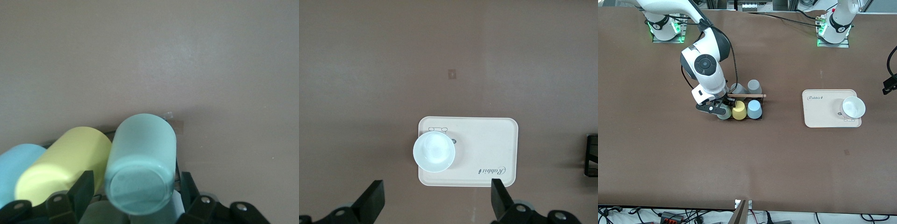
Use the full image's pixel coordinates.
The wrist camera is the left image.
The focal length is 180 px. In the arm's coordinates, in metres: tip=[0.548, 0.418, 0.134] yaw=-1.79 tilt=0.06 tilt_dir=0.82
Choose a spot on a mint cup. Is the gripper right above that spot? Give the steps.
Mint cup: at (143, 154)
Going straight down, the gripper lands at: (138, 178)
Gap right in the picture ≈ 0.006 m
Gap up in the picture ≈ 0.029 m
Picture right, in the arm's axes = (cos(yaw), sin(yaw)) = (cos(-1.79), sin(-1.79)) = (-0.217, -0.976)
Picture up, in the arm's axes = (-sin(yaw), cos(yaw)) = (0.976, -0.217)
Move = gap right * picture right + gap up * picture up = 0.006 * (-0.217, -0.976) + 0.029 * (0.976, -0.217) = (0.027, -0.012) m
New position = tip + move = (0.548, 0.418) + (0.027, -0.012) = (0.575, 0.406) m
Distance to move = sqrt(0.027^2 + (-0.012)^2) = 0.030 m
Lined up (within 0.02 m)? 0.030 >= 0.02, so no
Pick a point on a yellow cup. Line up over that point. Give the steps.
Yellow cup: at (65, 163)
Going straight down, the gripper lands at: (138, 178)
Gap right in the picture ≈ -0.058 m
Gap up in the picture ≈ 0.021 m
Picture right, in the arm's axes = (cos(yaw), sin(yaw)) = (cos(-1.79), sin(-1.79)) = (-0.217, -0.976)
Picture up, in the arm's axes = (-sin(yaw), cos(yaw)) = (0.976, -0.217)
Move = gap right * picture right + gap up * picture up = -0.058 * (-0.217, -0.976) + 0.021 * (0.976, -0.217) = (0.033, 0.052) m
New position = tip + move = (0.548, 0.418) + (0.033, 0.052) = (0.581, 0.470) m
Distance to move = sqrt(0.033^2 + 0.052^2) = 0.062 m
Lined up before the move (within 0.02 m)? 0.062 >= 0.02, so no
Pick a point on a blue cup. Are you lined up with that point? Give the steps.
Blue cup: at (18, 161)
Going straight down, the gripper lands at: (138, 178)
Gap right in the picture ≈ -0.127 m
Gap up in the picture ≈ 0.010 m
Picture right, in the arm's axes = (cos(yaw), sin(yaw)) = (cos(-1.79), sin(-1.79)) = (-0.217, -0.976)
Picture up, in the arm's axes = (-sin(yaw), cos(yaw)) = (0.976, -0.217)
Move = gap right * picture right + gap up * picture up = -0.127 * (-0.217, -0.976) + 0.010 * (0.976, -0.217) = (0.037, 0.122) m
New position = tip + move = (0.548, 0.418) + (0.037, 0.122) = (0.585, 0.540) m
Distance to move = sqrt(0.037^2 + 0.122^2) = 0.127 m
Lined up (within 0.02 m)? 0.127 >= 0.02, so no
